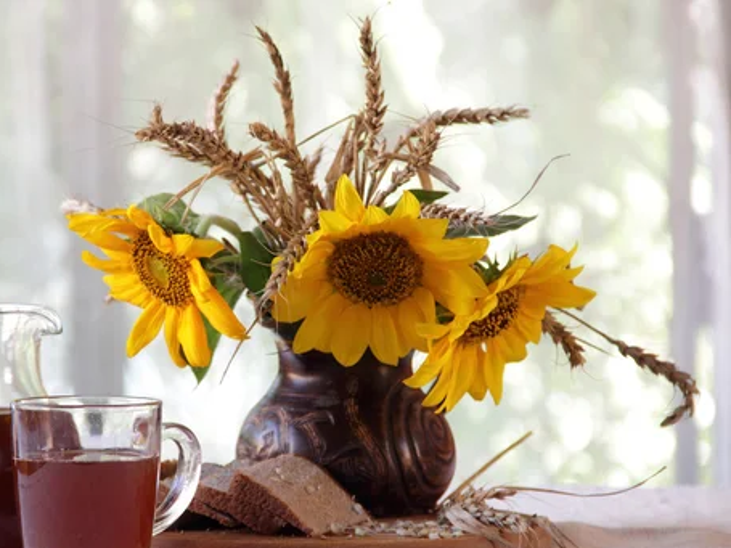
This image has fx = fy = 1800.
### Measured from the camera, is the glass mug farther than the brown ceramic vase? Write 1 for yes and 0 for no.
0

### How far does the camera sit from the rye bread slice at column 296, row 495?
That's 97.5 cm.

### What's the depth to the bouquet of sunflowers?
Roughly 99.4 cm.

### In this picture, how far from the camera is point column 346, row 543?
That's 94.6 cm.

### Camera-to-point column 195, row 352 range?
Depth: 101.9 cm.

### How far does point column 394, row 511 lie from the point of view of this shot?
Somewhere near 104.8 cm.

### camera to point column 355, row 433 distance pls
I'd say 104.4 cm.

